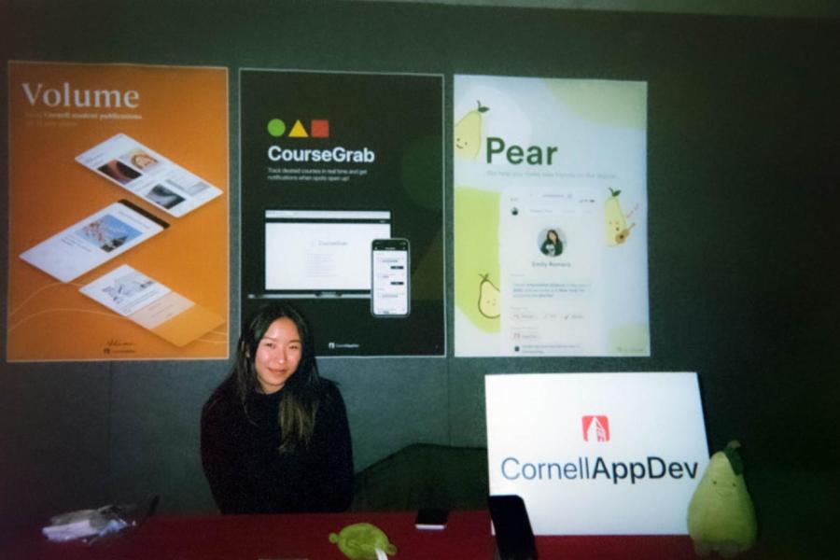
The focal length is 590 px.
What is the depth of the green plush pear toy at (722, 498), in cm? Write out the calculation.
Edges: (713, 453), (737, 556)
True size ≈ 27.1 cm
Size in the image = √((737 − 713)² + (556 − 453)²) = 106 px
Distance = focal length × true size / size in the image = 590 × 27.1 / 106 = 150.8 cm
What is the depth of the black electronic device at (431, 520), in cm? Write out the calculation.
Edges: (414, 519), (448, 519)
True size ≈ 9.5 cm
Size in the image = 448 − 414 = 34 px
Distance = focal length × true size / size in the image = 590 × 9.5 / 34 = 164.9 cm
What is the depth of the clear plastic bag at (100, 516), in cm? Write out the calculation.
Edges: (41, 532), (155, 510)
True size ≈ 32.0 cm
Size in the image = √((155 − 41)² + (532 − 510)²) = 116 px
Distance = focal length × true size / size in the image = 590 × 32.0 / 116 = 162.8 cm
